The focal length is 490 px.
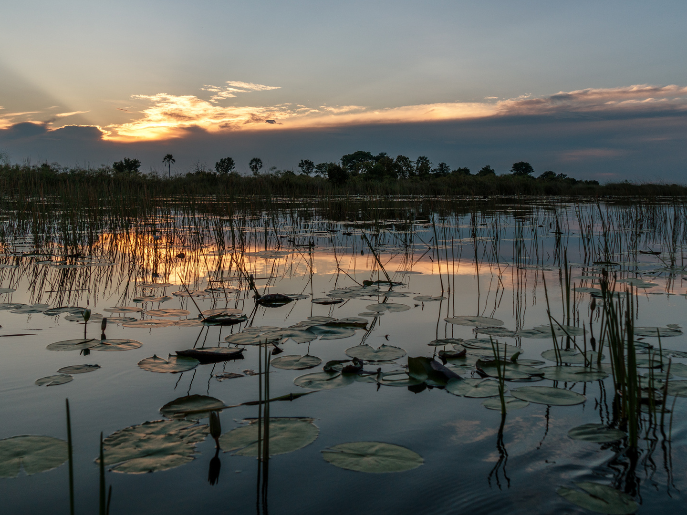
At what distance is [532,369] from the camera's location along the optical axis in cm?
190

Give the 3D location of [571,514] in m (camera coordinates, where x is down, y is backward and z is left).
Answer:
(0.57, -1.08, -0.51)

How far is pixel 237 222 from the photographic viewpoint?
8948 millimetres

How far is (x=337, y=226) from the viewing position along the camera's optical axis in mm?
8860

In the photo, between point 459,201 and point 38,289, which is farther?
point 459,201

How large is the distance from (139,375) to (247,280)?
80.9 inches

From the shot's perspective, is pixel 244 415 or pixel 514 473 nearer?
pixel 514 473

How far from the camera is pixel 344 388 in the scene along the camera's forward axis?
1.78 meters

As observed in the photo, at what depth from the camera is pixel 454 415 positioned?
1.58 meters

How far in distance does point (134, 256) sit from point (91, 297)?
5.86ft

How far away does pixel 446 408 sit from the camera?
64.1 inches

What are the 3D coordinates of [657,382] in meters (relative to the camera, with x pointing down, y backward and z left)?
(0.45, -1.73, -1.12)

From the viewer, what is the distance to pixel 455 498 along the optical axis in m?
1.16

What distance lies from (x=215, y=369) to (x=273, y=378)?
25 cm

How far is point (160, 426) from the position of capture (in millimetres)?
1431

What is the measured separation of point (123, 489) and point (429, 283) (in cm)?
305

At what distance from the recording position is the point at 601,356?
6.48 feet

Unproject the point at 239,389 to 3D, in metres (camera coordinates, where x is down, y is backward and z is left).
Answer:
(0.46, -1.75, 0.36)

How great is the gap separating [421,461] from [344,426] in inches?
11.9

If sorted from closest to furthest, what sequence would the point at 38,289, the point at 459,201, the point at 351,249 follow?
the point at 38,289 < the point at 351,249 < the point at 459,201

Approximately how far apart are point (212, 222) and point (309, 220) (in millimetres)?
2181

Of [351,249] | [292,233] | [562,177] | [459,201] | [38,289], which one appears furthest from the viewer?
[562,177]

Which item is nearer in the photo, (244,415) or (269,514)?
(269,514)
